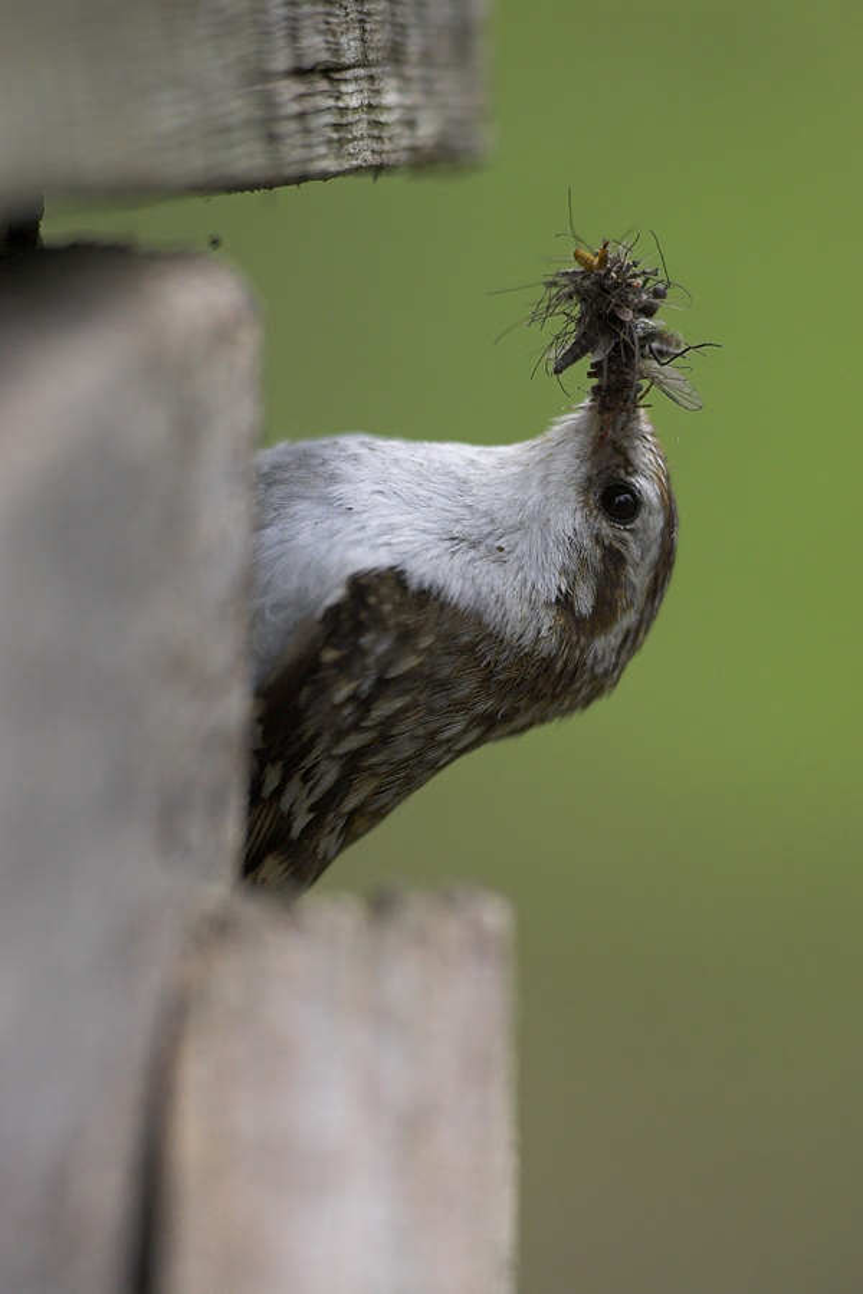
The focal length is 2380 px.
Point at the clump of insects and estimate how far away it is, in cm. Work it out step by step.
Location: (614, 325)
Edges: (571, 269), (683, 407)
Size in pixels = √((683 − 571)² + (407 − 269)²) = 178 px
Real size ≈ 1.4 cm
Depth = focal length × real size / size in pixels = 2380 × 1.4 / 178 = 18.7 cm
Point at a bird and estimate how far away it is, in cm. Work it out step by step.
Location: (450, 588)
Edges: (243, 870), (658, 295)
Size in pixels = √((658 − 243)² + (870 − 295)²) = 709 px
Real size ≈ 5.5 cm
Depth = focal length × real size / size in pixels = 2380 × 5.5 / 709 = 18.5 cm
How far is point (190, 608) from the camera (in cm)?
13.1
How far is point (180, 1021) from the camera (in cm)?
13.0
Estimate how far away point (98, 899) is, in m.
0.126
